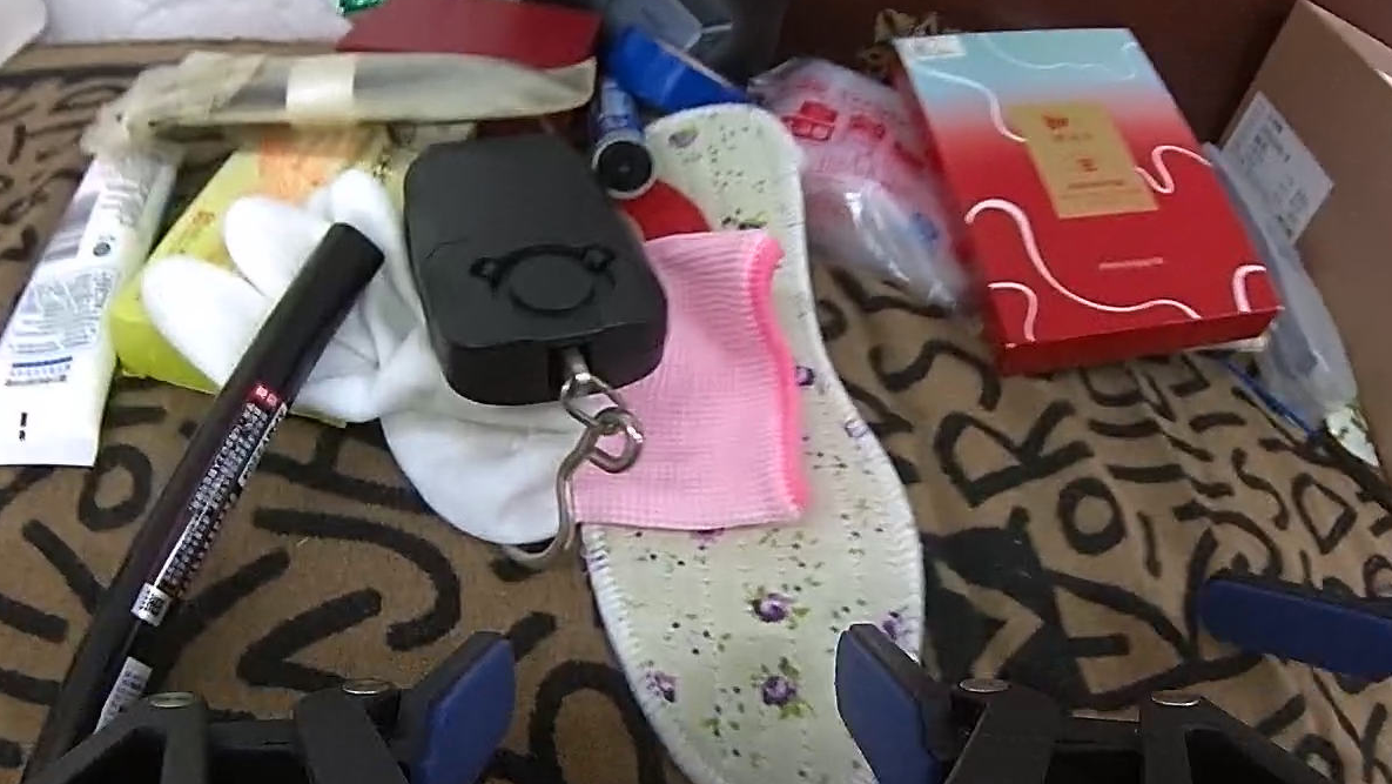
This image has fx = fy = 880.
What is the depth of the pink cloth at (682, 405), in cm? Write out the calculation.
True span ≈ 7.1 cm
Edges: (668, 236), (693, 529)
Apparent span = √((693 - 668)² + (529 - 236)²) = 294 px
Depth = focal length × true span / apparent span = 880 × 7.1 / 294 = 21.3 cm
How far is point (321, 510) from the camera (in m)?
0.188
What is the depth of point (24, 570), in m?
0.157
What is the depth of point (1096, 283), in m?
0.248
